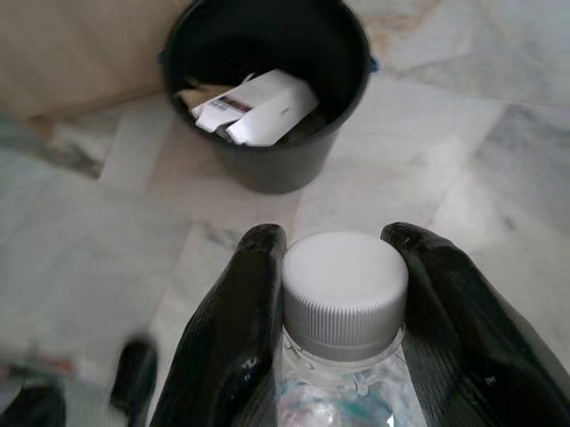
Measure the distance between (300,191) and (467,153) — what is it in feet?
1.219

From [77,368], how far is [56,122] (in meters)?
0.547

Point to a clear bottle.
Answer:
(346, 307)

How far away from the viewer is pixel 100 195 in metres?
0.797

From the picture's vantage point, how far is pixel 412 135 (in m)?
0.783

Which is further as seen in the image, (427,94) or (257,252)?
(427,94)

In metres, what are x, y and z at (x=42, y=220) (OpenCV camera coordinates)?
(-0.540, 0.023, 0.802)

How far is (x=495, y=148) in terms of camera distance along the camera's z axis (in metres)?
0.785

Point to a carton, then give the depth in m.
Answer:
[258, 107], 0.586 m

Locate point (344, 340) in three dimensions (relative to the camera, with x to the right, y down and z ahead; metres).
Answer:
(0.012, 0.027, 0.074)

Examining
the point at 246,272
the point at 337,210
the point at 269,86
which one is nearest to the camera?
the point at 246,272

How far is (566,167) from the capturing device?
78.2cm

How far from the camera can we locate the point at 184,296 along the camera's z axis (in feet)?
2.371

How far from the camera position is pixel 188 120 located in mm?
510

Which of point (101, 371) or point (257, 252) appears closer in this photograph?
point (257, 252)

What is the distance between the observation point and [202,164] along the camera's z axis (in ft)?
2.613

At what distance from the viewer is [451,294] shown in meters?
0.063

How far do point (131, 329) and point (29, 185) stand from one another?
42.6 cm

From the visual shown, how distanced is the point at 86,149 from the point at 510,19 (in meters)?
1.047
